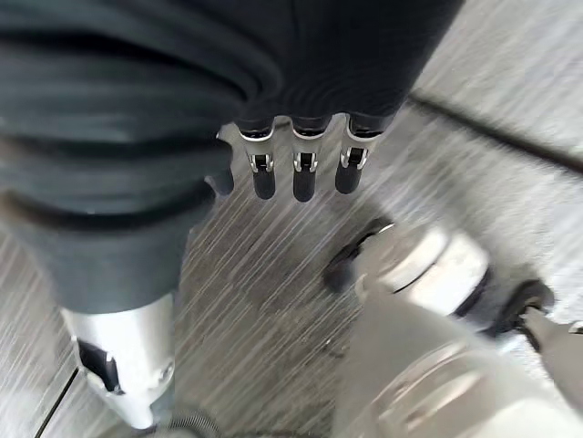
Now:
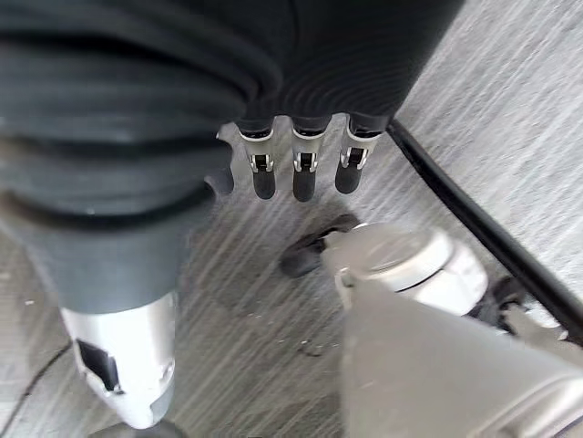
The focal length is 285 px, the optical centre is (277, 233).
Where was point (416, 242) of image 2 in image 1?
moved
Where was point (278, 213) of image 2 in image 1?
[314, 213]
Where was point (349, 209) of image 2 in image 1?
[381, 213]
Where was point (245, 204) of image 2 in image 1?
[281, 204]
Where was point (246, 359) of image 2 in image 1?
[269, 356]
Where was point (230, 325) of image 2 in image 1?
[257, 321]
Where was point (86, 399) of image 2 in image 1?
hidden
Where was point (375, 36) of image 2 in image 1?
on the gripper
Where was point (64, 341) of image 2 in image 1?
hidden
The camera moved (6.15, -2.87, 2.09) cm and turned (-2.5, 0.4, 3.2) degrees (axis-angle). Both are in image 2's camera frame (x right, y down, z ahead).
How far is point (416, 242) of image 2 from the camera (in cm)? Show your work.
Match in image 1: it moved, so can't triangulate
Estimated depth ≈ 25.3 cm
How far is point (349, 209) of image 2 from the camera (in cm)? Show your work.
Match in image 1: (381, 213)
Lens distortion: small
Without the rotation = (381, 213) rotated by (2.5, -0.4, -3.2) degrees = (378, 195)
Shift in x = 378 − 349 = 29 px
Pixels from centre = 378 − 277 = 101 px
Depth = (focal length × move right − pixels from centre × move ahead) ÷ shift = (285 × 6.15 − 101 × 2.09) ÷ 29 = (1752.75 − 211.09) ÷ 29 = 1541.66 ÷ 29 = 53.2 cm
